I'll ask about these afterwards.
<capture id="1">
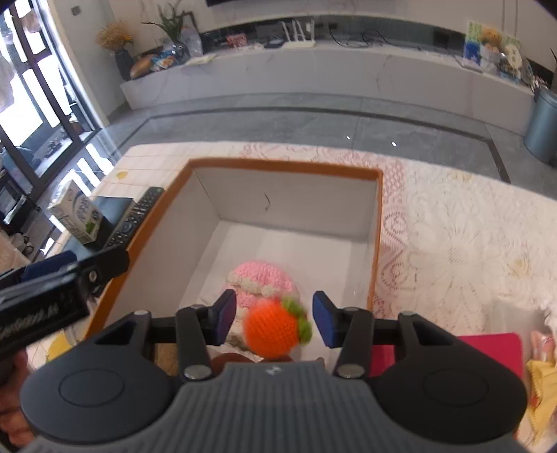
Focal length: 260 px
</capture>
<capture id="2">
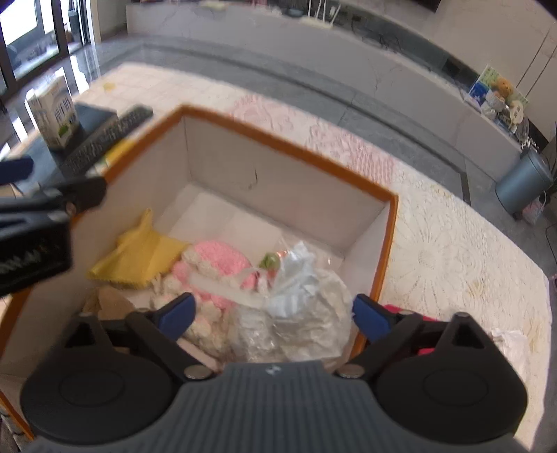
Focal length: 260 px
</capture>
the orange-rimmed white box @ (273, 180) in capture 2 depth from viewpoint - 25.1 cm
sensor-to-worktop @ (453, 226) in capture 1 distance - 29.7 cm
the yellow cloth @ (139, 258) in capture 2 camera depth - 22.7 cm
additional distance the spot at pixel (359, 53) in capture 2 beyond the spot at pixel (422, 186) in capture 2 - 75.3 cm
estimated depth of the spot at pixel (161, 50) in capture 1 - 162.4 cm
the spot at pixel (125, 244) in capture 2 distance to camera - 21.3 cm
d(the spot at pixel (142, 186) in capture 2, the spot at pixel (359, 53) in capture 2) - 146.4 cm
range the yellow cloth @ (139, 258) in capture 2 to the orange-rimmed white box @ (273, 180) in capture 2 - 15.1 cm
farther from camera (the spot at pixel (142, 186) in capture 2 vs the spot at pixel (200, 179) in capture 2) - the spot at pixel (200, 179) in capture 2
